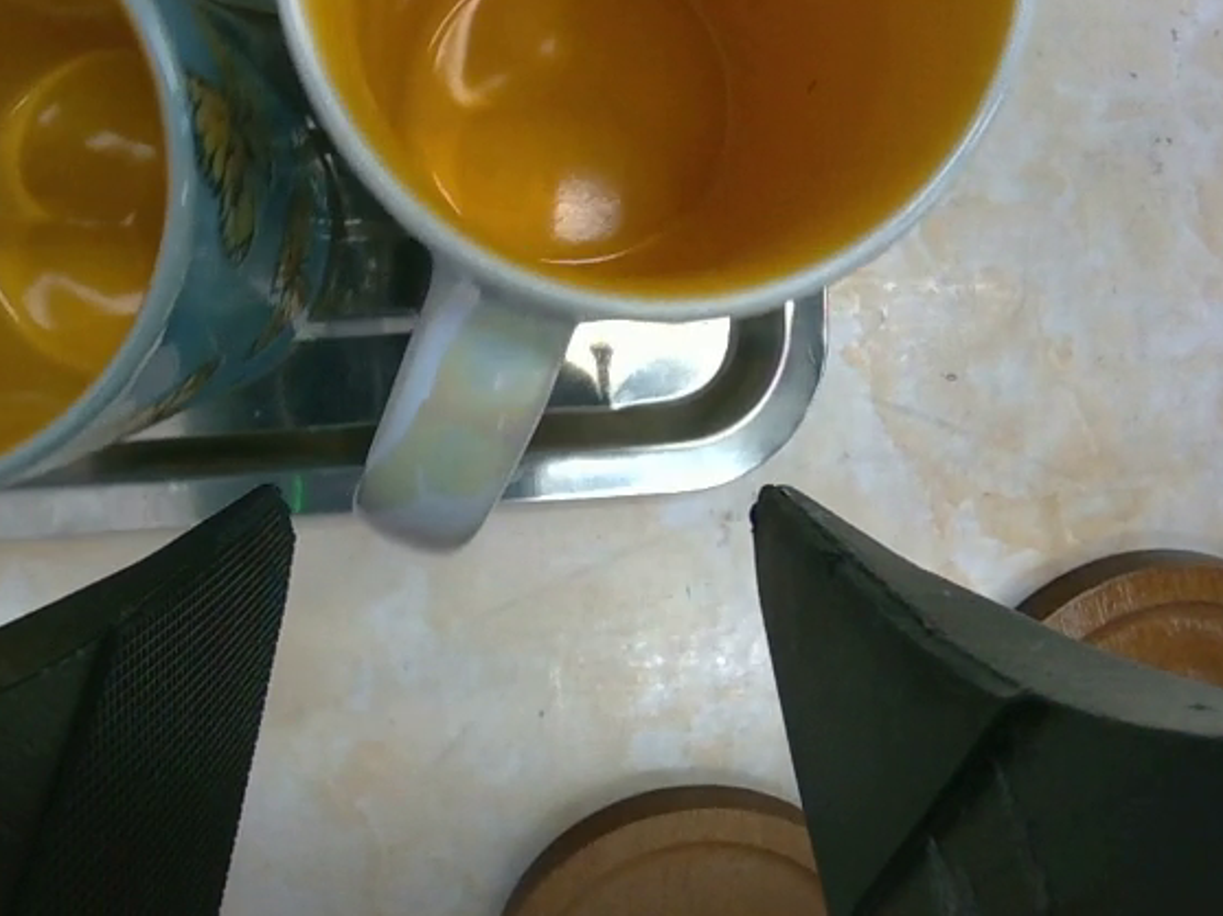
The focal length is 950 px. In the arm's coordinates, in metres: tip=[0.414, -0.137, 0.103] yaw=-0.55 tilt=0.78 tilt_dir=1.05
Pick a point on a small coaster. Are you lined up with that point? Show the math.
Small coaster: pixel (1180, 610)
Spot straight below the gripper: (531, 438)
Offset right in the image ≈ 0.162 m
Offset up in the image ≈ -0.043 m
Image right, in the arm's axes = (cos(yaw), sin(yaw)) = (cos(-0.55), sin(-0.55)) = (0.853, -0.523)
Image up, in the arm's axes = (-sin(yaw), cos(yaw)) = (0.523, 0.853)
Move = offset right * image right + offset up * image up = 0.162 * (0.853, -0.523) + (-0.043) * (0.523, 0.853) = (0.116, -0.121) m
Target = tip + move = (0.414, -0.137) + (0.116, -0.121) = (0.530, -0.258) m
Distance to move = sqrt(0.116^2 + (-0.121)^2) = 0.168 m
Lined up (within 0.02 m)? 0.168 >= 0.02, so no
